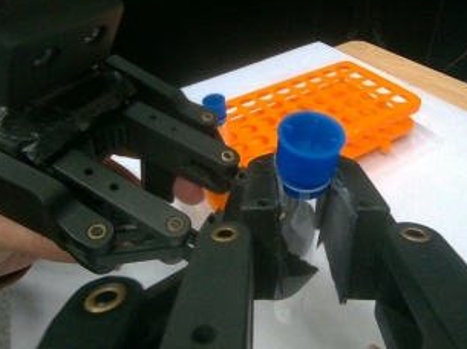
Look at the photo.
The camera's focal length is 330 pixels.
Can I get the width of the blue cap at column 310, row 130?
1.3cm
